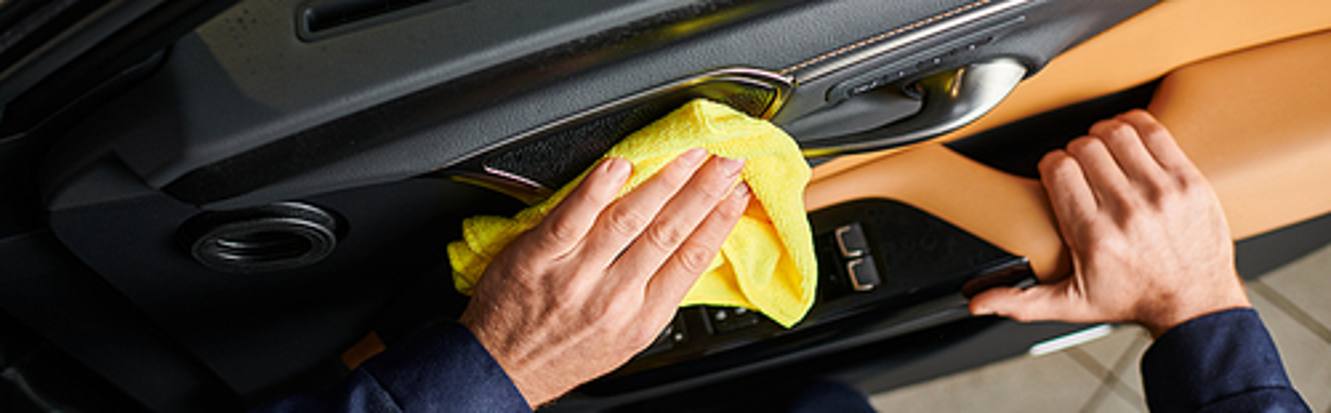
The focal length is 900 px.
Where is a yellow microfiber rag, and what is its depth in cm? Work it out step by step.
Position in the image: (746, 251)
Endpoints: (467, 219), (805, 217)
Span in pixels = √((805 − 467)² + (219 − 217)²) = 338 px
Real span ≈ 19.8 cm
Depth = focal length × real span / span in pixels = 900 × 19.8 / 338 = 52.7 cm
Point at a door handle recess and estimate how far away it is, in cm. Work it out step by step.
Position in the image: (935, 107)
Endpoints: (805, 155), (1023, 67)
Span in pixels = √((1023 − 805)² + (155 − 67)²) = 235 px
Real span ≈ 15.2 cm
Depth = focal length × real span / span in pixels = 900 × 15.2 / 235 = 58.2 cm
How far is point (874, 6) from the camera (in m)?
0.472
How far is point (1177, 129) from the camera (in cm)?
63.7
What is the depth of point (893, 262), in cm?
66.6
